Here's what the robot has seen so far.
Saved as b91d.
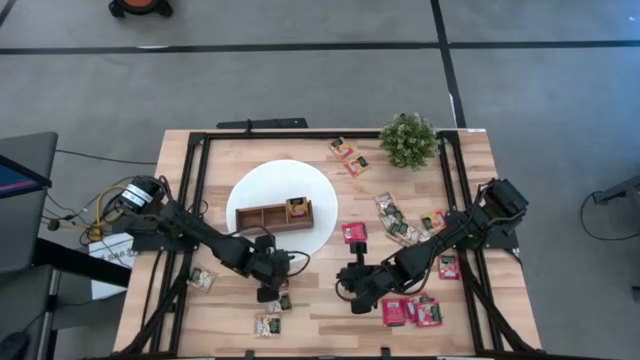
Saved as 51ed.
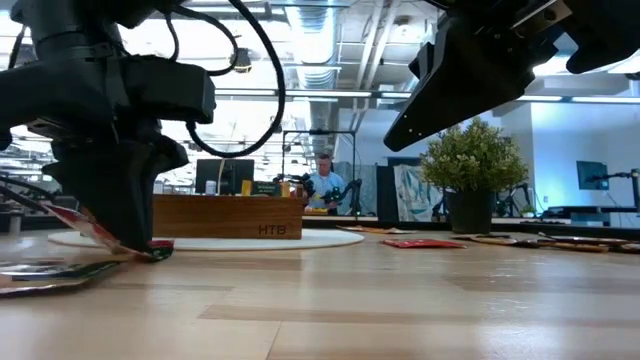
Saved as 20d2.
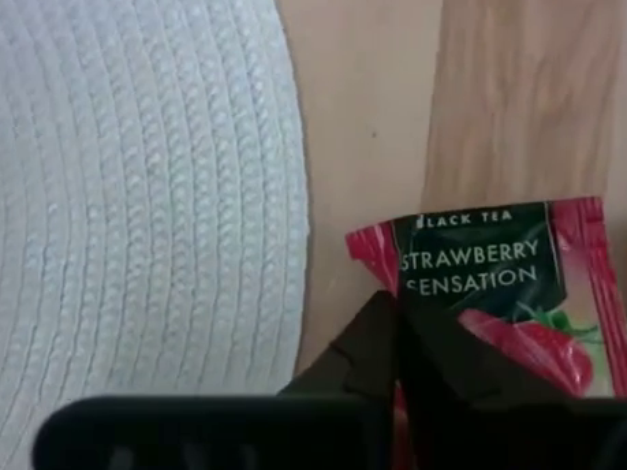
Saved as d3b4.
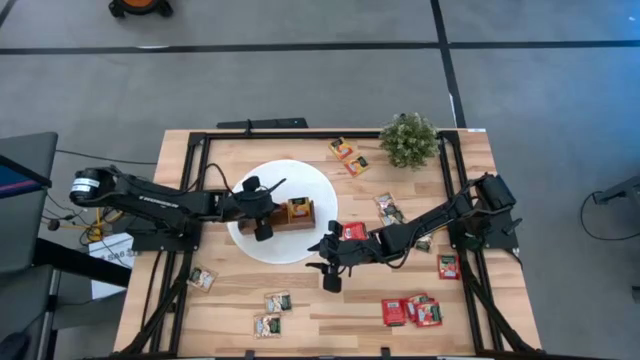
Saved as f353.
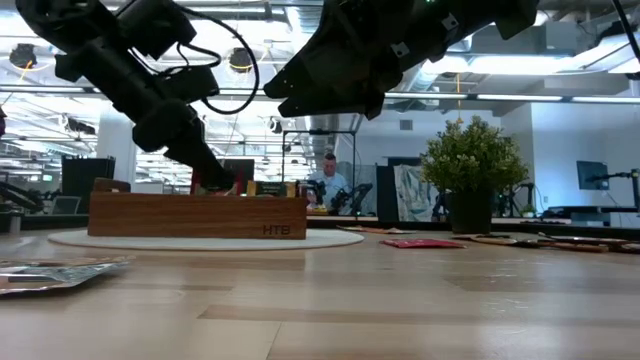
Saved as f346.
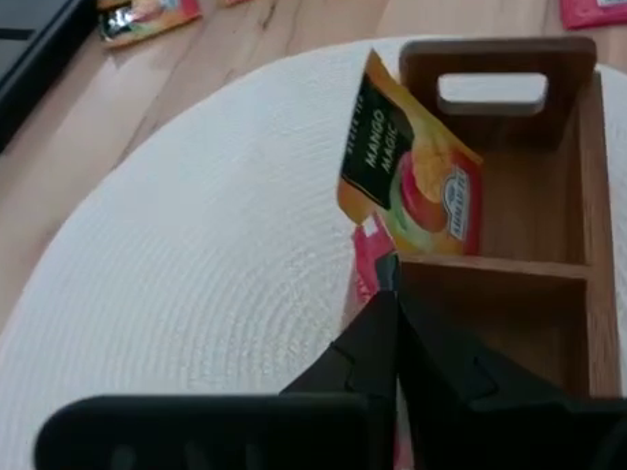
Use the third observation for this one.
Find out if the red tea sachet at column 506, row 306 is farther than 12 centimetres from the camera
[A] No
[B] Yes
A
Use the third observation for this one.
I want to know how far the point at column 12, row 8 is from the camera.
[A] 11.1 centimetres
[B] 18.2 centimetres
A
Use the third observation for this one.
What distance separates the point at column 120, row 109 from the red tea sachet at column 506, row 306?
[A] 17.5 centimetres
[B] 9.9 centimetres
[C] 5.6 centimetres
B
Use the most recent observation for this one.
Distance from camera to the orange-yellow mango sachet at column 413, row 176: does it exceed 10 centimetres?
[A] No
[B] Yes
B
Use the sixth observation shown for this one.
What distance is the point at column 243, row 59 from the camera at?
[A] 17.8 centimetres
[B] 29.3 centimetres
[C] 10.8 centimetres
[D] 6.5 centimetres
B
